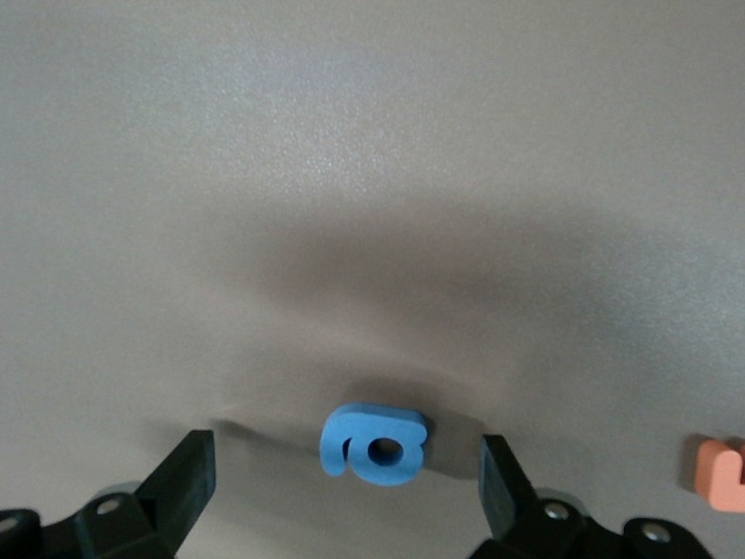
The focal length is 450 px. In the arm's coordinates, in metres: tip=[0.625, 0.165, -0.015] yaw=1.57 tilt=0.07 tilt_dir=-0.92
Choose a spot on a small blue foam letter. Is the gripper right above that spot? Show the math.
Small blue foam letter: at (355, 427)
Where the gripper would land: (347, 455)
Error right in the picture ≈ 0.006 m
Error up in the picture ≈ 0.019 m
Picture right, in the arm's axes = (cos(yaw), sin(yaw)) = (cos(1.57), sin(1.57)) = (0.001, 1.000)
Picture up, in the arm's axes = (-sin(yaw), cos(yaw)) = (-1.000, 0.001)
Move = error right × picture right + error up × picture up = 0.006 × (0.001, 1.000) + 0.019 × (-1.000, 0.001) = (-0.019, 0.006) m
Goal = tip + move = (0.625, 0.165) + (-0.019, 0.006) = (0.606, 0.171) m
Length of the move = √((-0.019)² + 0.006²) = 0.01992 m
Lined up (within 0.02 m)? 0.01992 < 0.02, so yes
